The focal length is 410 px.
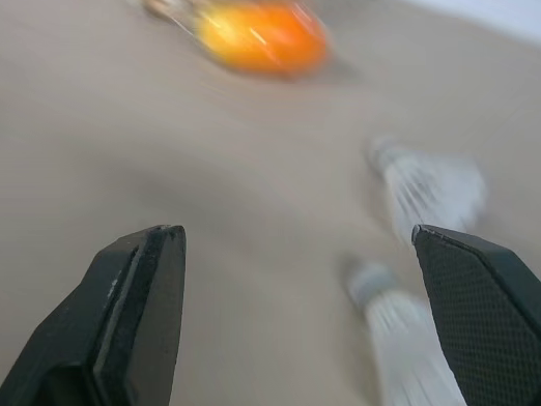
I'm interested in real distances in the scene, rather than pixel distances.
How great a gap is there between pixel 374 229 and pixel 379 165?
0.060 metres

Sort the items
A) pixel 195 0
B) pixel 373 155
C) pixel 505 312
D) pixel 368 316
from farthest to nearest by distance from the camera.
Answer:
pixel 195 0
pixel 373 155
pixel 368 316
pixel 505 312

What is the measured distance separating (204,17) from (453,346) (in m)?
0.349

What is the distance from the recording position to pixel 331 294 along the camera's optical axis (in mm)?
212

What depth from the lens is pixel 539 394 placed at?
0.062 m

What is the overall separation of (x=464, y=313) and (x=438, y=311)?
0.012m

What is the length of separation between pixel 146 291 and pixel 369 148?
0.844 feet

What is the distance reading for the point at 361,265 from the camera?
229mm

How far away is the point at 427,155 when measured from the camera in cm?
30.4

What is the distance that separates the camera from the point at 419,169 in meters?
0.269

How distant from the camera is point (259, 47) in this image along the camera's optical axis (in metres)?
0.351

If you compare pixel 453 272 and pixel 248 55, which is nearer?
pixel 453 272

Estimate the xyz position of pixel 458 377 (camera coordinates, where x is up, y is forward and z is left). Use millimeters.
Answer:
(-35, 83, -38)

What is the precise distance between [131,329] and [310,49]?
34.1 centimetres

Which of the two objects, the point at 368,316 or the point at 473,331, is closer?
the point at 473,331

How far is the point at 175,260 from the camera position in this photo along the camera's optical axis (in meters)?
0.091

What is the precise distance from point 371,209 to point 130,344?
218mm

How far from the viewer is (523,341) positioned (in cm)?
6.4

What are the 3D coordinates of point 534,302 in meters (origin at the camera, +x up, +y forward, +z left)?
(-0.016, 0.066, -0.043)

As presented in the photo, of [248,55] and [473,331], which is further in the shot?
[248,55]

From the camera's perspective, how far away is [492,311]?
72 mm

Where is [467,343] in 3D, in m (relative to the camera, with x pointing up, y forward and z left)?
(-0.027, 0.080, -0.038)

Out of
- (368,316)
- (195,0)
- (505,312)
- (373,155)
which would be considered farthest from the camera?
(195,0)
